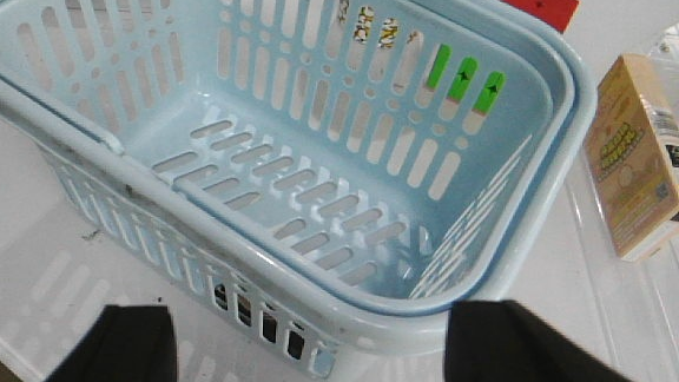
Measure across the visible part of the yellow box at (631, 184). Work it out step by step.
Real span ≈ 17.1 cm
Edges: (631, 54), (631, 259)
Apparent span = 259 − 54 = 205 px
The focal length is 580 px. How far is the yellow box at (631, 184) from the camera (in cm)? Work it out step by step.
Depth = focal length × real span / apparent span = 580 × 17.1 / 205 = 48.4 cm
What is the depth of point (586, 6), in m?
0.671
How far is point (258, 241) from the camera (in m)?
0.240
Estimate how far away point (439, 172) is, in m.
0.438
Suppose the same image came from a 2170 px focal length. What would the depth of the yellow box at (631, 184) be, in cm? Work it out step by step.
Depth = focal length × real span / apparent span = 2170 × 17.1 / 205 = 181.0 cm
